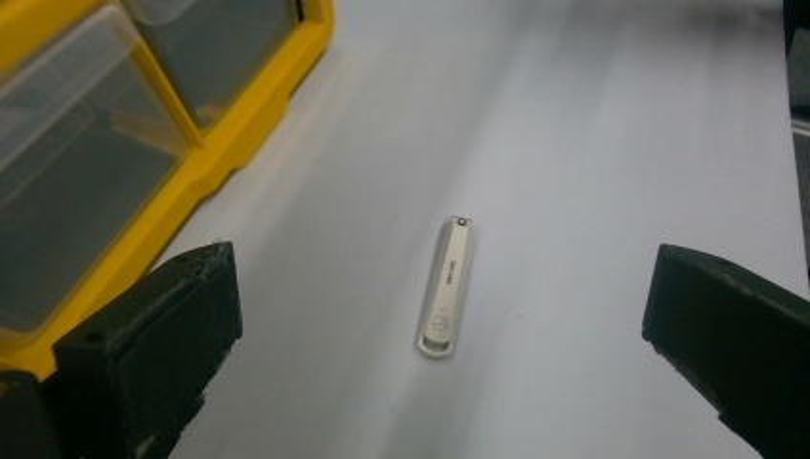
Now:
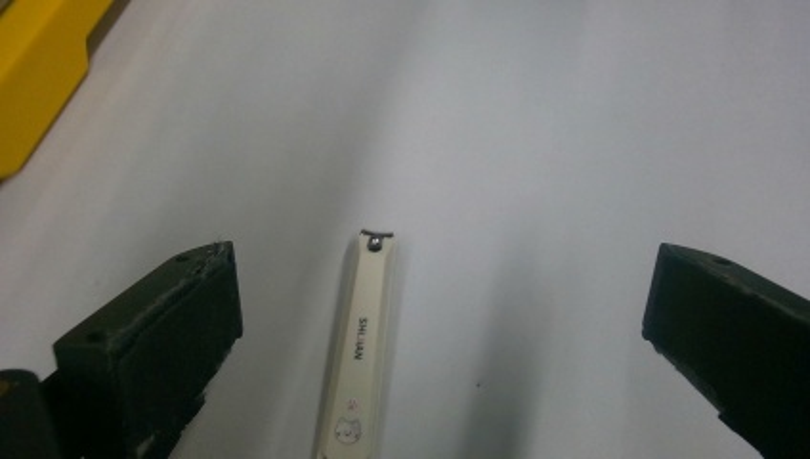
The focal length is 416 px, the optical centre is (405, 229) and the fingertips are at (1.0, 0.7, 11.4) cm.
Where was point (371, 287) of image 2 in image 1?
[459, 245]
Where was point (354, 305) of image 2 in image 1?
[448, 254]
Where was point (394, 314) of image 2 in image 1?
[469, 268]
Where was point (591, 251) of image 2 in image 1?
[603, 249]
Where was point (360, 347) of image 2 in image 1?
[450, 277]
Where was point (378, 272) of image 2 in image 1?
[463, 237]
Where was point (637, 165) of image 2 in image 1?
[639, 196]
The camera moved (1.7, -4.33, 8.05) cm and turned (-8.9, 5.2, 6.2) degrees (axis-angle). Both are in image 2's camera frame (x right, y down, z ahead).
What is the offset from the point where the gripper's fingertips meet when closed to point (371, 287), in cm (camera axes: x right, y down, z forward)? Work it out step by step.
Same point in image 1: (459, 245)
Lens distortion: small
With the camera's turn undone = (459, 245) rotated by (8.9, -5.2, -6.2) degrees = (419, 176)
Shift in y = 176 − 287 = -111 px
Pixels from centre = 176 − 229 = -53 px
Depth = (focal length × move down − pixels from centre × move ahead) / shift = (416 × (-4.33) − (-53) × 8.05) / (-111) = (-1801.28 − (-426.65)) / (-111) = -1374.63 / (-111) = 12.4 cm
Right of the camera = (x − centre x) × depth / focal length = (371 − 405) × 12.4 / 416 = -1.0 cm
Down from the camera = (y − centre y) × depth / focal length = (287 − 229) × 12.4 / 416 = 1.7 cm
Offset = (right, down, depth) − fingertips = (-1.0, 1.7, 12.4) − (1.0, 0.7, 11.4) = (-2.0, 1.0, 1.0) cm
Between the fingers? maybe
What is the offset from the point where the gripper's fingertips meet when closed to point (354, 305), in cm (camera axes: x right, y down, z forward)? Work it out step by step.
Same point in image 1: (448, 254)
Lens distortion: small
With the camera's turn undone = (448, 254) rotated by (8.9, -5.2, -6.2) degrees = (409, 187)
Shift in y = 187 − 305 = -118 px
Pixels from centre = 187 − 229 = -42 px
Depth = (focal length × move down − pixels from centre × move ahead) / shift = (416 × (-4.33) − (-42) × 8.05) / (-118) = (-1801.28 − (-338.1)) / (-118) = -1463.18 / (-118) = 12.4 cm
Right of the camera = (x − centre x) × depth / focal length = (354 − 405) × 12.4 / 416 = -1.5 cm
Down from the camera = (y − centre y) × depth / focal length = (305 − 229) × 12.4 / 416 = 2.3 cm
Offset = (right, down, depth) − fingertips = (-1.5, 2.3, 12.4) − (1.0, 0.7, 11.4) = (-2.5, 1.6, 1.0) cm
Between the fingers? maybe
